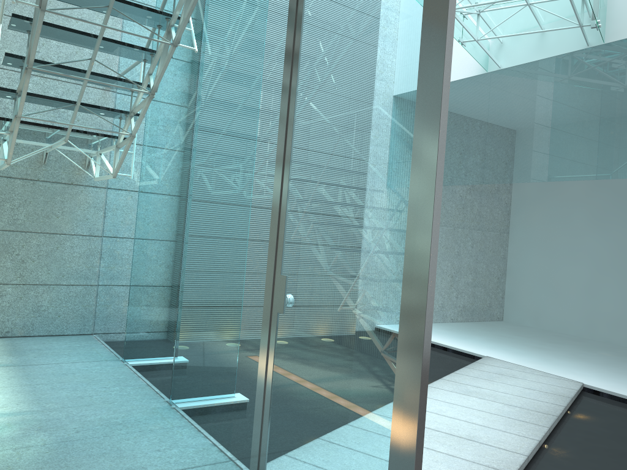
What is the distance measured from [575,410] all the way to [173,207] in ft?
9.61

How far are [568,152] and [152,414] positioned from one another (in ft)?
12.1

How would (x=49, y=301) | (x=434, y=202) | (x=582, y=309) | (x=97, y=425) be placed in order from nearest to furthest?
(x=434, y=202)
(x=97, y=425)
(x=49, y=301)
(x=582, y=309)

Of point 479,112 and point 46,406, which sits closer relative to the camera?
point 46,406

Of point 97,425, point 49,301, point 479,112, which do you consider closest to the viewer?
point 97,425

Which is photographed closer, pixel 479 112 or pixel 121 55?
pixel 121 55

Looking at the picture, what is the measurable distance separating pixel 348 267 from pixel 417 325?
351 millimetres

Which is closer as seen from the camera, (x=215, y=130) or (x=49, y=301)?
(x=215, y=130)

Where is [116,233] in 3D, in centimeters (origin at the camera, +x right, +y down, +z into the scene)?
(-149, 13, 411)

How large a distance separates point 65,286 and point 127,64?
1.84 meters

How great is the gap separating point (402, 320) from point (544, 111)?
379cm

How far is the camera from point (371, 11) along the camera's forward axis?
1.73 m

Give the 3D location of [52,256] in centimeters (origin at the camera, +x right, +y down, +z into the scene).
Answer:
(-206, 32, 428)

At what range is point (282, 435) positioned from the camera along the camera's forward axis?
195 centimetres

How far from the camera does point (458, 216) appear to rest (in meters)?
6.93

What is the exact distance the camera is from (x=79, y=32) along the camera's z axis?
2900 millimetres

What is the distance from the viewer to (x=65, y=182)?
433cm

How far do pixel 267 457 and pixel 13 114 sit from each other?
2487 millimetres

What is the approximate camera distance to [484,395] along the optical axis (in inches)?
141

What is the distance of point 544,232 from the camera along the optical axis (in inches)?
278

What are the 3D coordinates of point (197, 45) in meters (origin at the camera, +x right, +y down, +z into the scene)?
(-0.65, -0.95, 3.02)

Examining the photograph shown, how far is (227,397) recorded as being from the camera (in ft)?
7.70

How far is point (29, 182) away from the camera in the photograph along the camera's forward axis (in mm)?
4185
